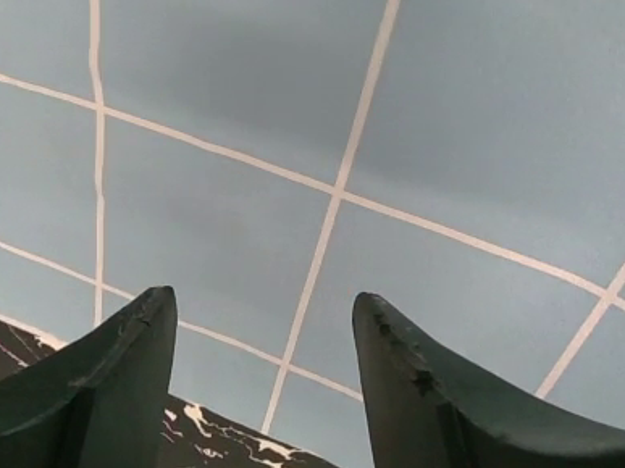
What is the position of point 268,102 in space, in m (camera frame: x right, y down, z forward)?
(-0.013, -0.039, 0.184)

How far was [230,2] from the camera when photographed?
6.73 inches

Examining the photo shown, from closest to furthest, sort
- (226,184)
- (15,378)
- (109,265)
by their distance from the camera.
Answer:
(15,378) < (226,184) < (109,265)

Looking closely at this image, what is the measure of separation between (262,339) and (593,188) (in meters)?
0.129

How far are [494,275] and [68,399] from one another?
14.3 centimetres

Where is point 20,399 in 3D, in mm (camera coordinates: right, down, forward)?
(-38, 22, 80)

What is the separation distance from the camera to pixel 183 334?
0.254 meters

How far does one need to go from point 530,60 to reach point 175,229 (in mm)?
129

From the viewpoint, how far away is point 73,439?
73 mm

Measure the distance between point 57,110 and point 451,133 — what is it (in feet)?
0.431

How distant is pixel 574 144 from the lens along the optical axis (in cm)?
16.5

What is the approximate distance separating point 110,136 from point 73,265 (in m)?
0.070

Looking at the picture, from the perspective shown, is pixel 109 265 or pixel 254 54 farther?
pixel 109 265

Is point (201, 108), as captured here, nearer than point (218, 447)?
Yes

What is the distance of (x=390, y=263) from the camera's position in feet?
0.666

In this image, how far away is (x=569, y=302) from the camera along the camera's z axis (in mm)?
190

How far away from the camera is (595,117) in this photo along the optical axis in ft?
0.523

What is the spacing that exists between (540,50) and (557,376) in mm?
106

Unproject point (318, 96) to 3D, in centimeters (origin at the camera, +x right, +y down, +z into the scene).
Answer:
(0.2, -3.9, 17.9)

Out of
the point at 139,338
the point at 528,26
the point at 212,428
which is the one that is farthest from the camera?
the point at 212,428

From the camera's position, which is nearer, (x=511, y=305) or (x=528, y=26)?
(x=528, y=26)

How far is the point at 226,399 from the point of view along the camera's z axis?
0.881 feet

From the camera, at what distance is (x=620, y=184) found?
167mm
